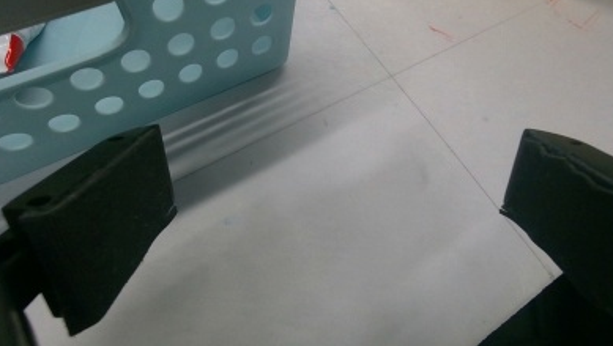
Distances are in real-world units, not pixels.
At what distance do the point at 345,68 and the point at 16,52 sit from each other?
0.441 feet

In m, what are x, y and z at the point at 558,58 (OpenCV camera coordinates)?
(0.134, -0.061, 0.177)

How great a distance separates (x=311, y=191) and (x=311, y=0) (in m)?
0.106

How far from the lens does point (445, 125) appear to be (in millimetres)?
154

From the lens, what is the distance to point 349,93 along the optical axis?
15.7 cm

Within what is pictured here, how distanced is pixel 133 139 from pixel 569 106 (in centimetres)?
19.3

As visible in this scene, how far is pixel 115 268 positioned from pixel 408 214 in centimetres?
10.4

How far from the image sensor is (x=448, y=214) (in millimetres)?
138

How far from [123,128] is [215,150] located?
0.035m

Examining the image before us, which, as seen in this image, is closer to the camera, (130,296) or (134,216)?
(134,216)

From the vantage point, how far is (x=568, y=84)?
6.72 inches

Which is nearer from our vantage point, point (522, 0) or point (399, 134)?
point (399, 134)

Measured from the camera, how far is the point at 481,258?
13.2cm

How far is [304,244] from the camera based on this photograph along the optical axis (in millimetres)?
128

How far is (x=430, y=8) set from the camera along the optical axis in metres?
0.183

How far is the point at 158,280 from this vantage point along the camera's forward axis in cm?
12.0

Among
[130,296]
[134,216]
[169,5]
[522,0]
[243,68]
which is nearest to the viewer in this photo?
[134,216]

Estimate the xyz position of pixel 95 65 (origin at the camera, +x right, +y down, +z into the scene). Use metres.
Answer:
(-0.062, -0.032, 0.100)

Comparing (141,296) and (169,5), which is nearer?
(169,5)

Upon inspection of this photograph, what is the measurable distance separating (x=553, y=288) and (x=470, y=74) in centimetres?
10.2

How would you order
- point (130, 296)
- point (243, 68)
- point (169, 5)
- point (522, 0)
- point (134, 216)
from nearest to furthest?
point (134, 216) → point (169, 5) → point (130, 296) → point (243, 68) → point (522, 0)

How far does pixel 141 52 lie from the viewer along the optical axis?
0.350 ft

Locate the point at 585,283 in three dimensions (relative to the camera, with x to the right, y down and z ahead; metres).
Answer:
(0.054, 0.022, 0.065)
